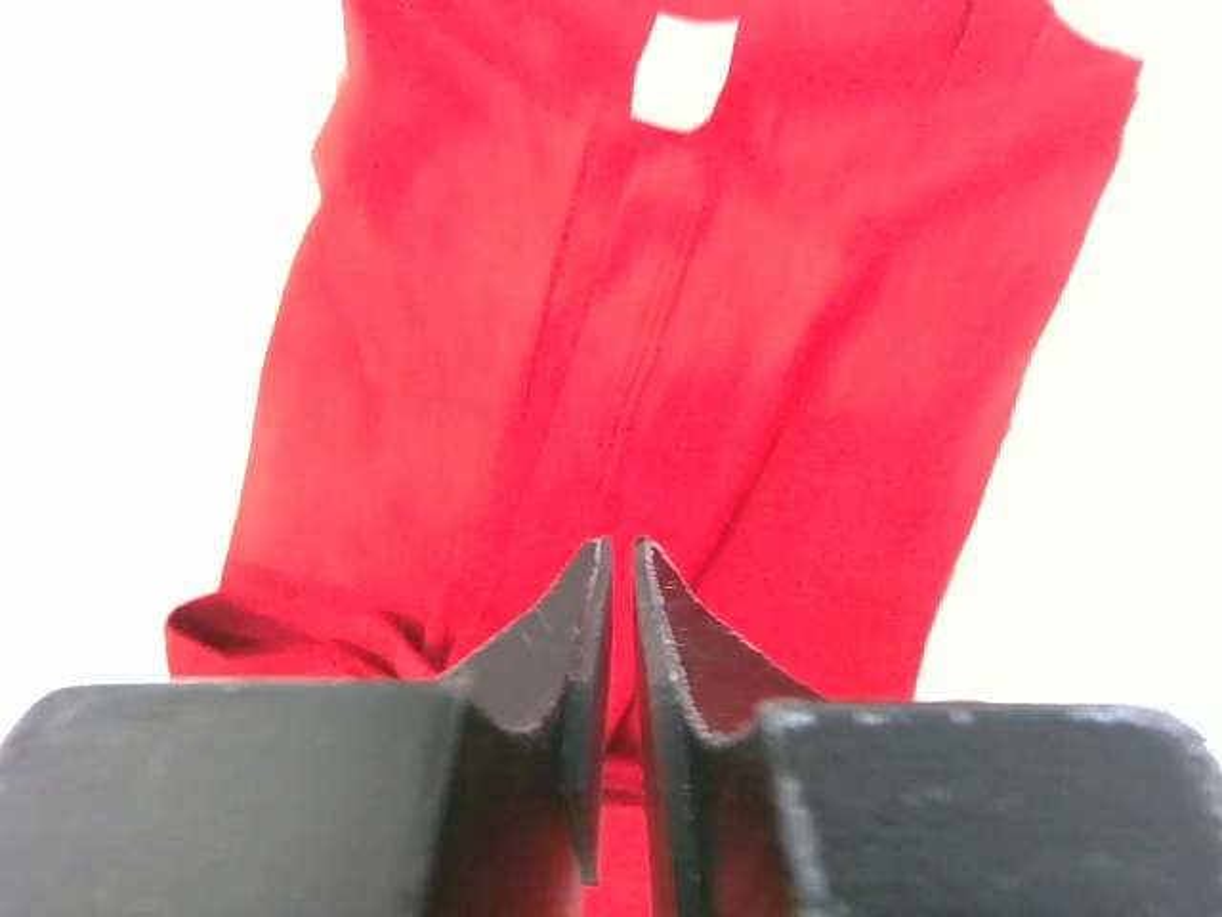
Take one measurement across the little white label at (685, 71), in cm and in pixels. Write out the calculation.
True span ≈ 2.8 cm
Edge pixels: (640, 62), (726, 79)
Span in the image = √((726 - 640)² + (79 - 62)²) = 88 px
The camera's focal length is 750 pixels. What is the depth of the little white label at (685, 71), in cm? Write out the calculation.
Depth = focal length × true span / span in the image = 750 × 2.8 / 88 = 23.9 cm
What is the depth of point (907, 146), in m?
0.219
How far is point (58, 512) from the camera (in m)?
0.276
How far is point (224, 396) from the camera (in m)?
0.262
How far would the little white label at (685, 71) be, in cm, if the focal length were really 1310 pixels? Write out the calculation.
Depth = focal length × true span / span in the image = 1310 × 2.8 / 88 = 41.7 cm
